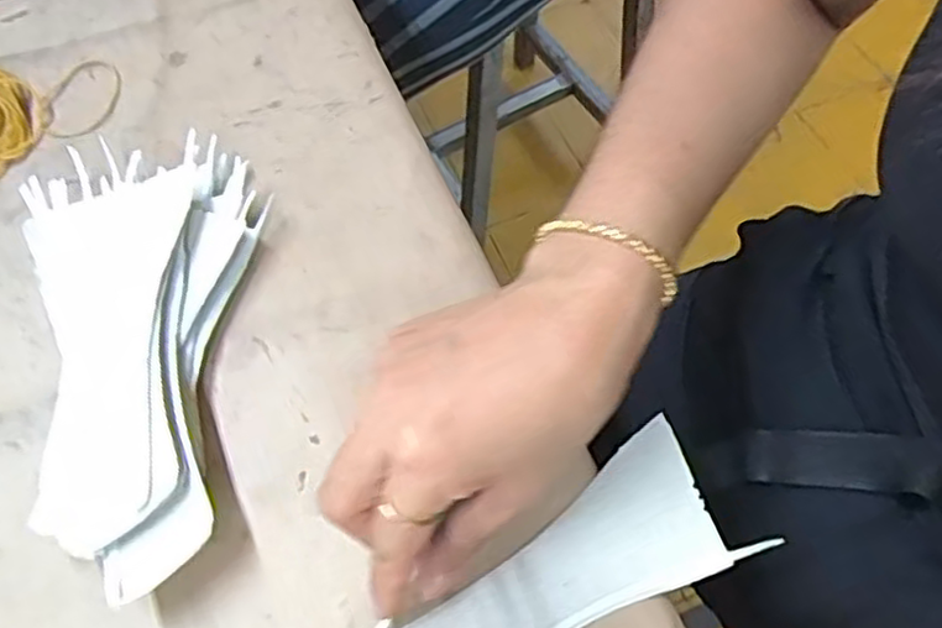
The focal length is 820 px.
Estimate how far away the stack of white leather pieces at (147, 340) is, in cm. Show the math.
Edges: (105, 145), (117, 607)
Actual span ≈ 20.0 cm
Apparent span = √((117 − 105)² + (607 − 145)²) = 462 px
Distance from the camera = focal length × actual span / apparent span = 820 × 20.0 / 462 = 35.5 cm
